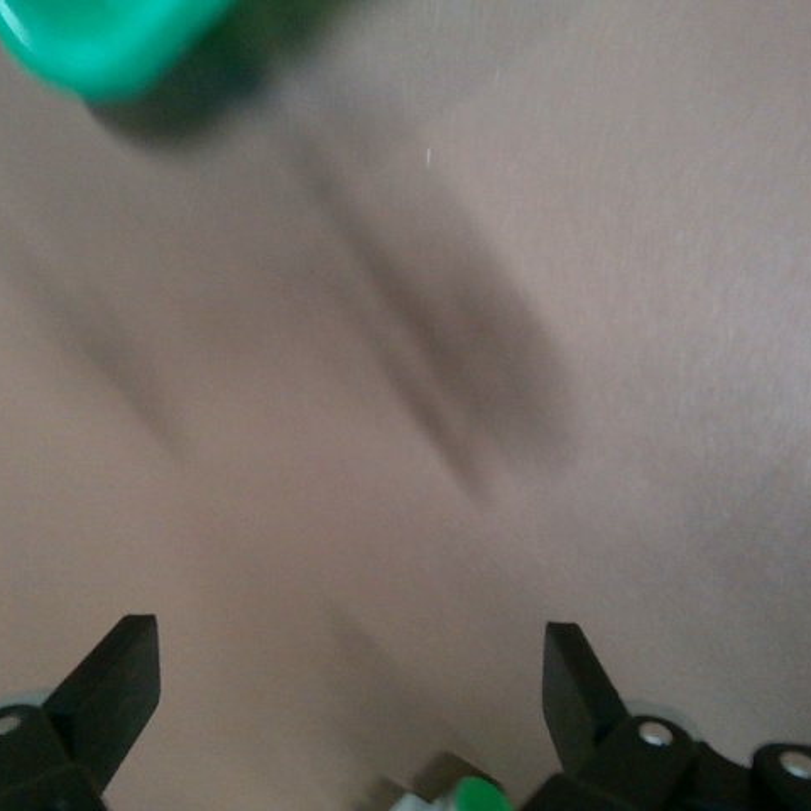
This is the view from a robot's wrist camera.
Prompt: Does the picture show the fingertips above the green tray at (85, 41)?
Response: nope

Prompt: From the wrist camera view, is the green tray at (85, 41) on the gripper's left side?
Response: yep

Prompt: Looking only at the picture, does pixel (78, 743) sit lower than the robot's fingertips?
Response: yep

